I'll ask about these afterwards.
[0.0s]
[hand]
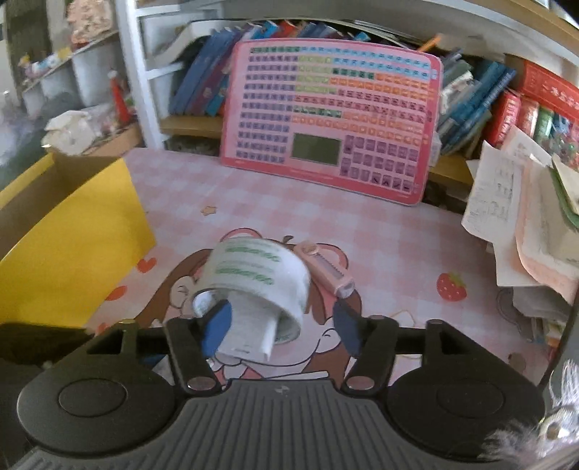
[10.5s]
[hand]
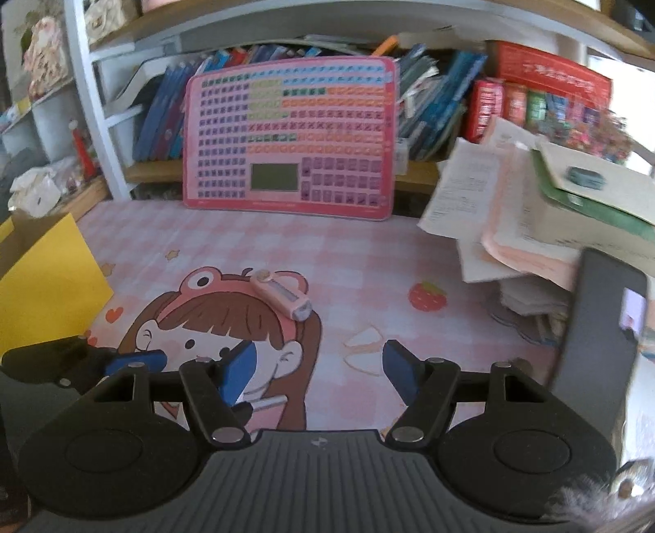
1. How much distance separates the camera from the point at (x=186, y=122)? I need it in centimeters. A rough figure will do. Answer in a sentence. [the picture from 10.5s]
The picture puts the point at (x=186, y=122) at a depth of 40 cm.
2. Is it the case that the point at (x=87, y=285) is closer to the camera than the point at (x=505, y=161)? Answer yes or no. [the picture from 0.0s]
Yes.
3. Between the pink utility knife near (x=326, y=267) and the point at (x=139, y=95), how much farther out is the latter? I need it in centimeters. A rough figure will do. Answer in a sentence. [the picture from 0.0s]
Seen from the camera, the point at (x=139, y=95) lies further off than the pink utility knife near (x=326, y=267) by about 18 cm.
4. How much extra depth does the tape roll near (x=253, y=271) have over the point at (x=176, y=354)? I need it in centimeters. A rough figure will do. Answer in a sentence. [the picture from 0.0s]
The camera's distance to the tape roll near (x=253, y=271) is greater than its distance to the point at (x=176, y=354) by 9 cm.
